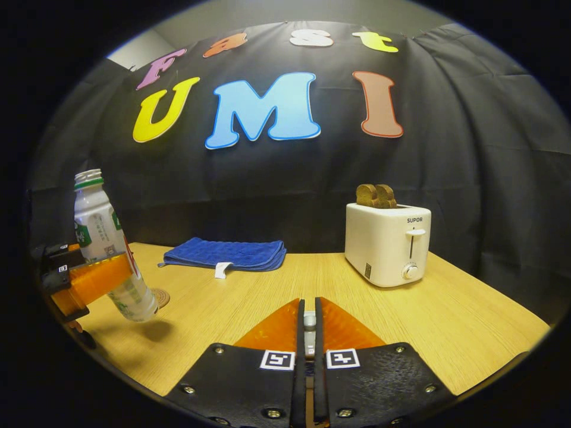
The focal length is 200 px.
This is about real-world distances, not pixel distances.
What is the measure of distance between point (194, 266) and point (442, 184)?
2.601 feet

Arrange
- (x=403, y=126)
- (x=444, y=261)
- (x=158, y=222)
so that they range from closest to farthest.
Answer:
(x=444, y=261) → (x=403, y=126) → (x=158, y=222)

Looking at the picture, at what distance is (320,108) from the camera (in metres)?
0.503

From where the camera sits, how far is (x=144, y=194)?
59.1cm

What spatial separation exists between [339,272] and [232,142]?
0.509 m

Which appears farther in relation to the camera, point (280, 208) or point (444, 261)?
point (280, 208)

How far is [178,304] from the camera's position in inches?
10.84

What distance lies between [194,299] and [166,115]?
0.684 metres

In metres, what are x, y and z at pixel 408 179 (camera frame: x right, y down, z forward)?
(0.389, -0.130, 0.505)

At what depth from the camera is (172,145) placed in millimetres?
543

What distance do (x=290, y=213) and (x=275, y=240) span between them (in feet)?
0.349

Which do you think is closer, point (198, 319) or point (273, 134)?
point (198, 319)

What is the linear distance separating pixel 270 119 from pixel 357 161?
0.991ft

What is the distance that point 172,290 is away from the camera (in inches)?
12.75

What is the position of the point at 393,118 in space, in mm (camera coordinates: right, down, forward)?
(350, -369, 486)

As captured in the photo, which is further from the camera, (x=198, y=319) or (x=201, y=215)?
(x=201, y=215)

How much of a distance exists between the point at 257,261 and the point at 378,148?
0.511m

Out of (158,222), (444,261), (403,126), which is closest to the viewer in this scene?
(444,261)

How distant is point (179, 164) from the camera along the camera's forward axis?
1.819 feet

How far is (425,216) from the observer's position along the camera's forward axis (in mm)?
267

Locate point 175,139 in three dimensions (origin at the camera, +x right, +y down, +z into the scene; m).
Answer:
(-0.391, -0.296, 0.539)

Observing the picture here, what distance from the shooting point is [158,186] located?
57.5 centimetres

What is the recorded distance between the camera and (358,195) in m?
0.434
